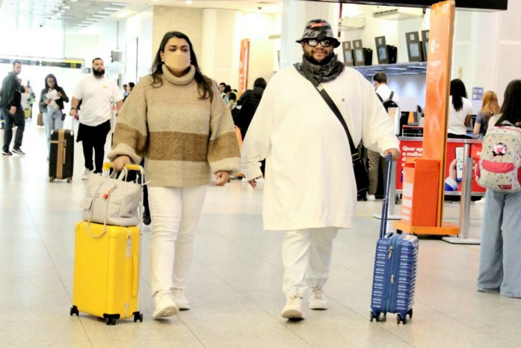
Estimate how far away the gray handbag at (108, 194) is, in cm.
407.4
